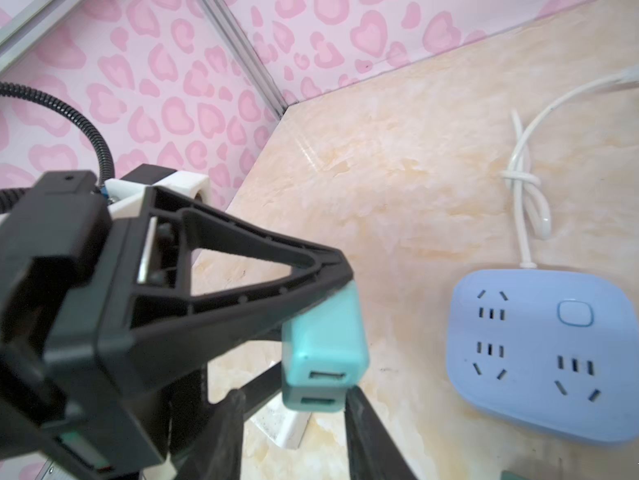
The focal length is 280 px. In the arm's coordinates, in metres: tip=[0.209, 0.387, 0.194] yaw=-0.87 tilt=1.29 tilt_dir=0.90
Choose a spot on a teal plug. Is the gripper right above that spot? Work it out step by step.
Teal plug: at (324, 342)
Spot straight below the gripper: (288, 404)
Offset right in the picture ≈ 0.022 m
Offset up in the picture ≈ 0.010 m
Picture right, in the arm's axes = (cos(yaw), sin(yaw)) = (cos(-0.87), sin(-0.87)) = (0.645, -0.764)
Picture up, in the arm's axes = (-sin(yaw), cos(yaw)) = (0.764, 0.645)
Move = offset right × picture right + offset up × picture up = 0.022 × (0.645, -0.764) + 0.010 × (0.764, 0.645) = (0.022, -0.010) m
Goal = tip + move = (0.209, 0.387) + (0.022, -0.010) = (0.231, 0.377) m
Length of the move = √(0.022² + (-0.010)²) = 0.024 m
Lined up (within 0.02 m)? 0.024 ≥ 0.02, so no
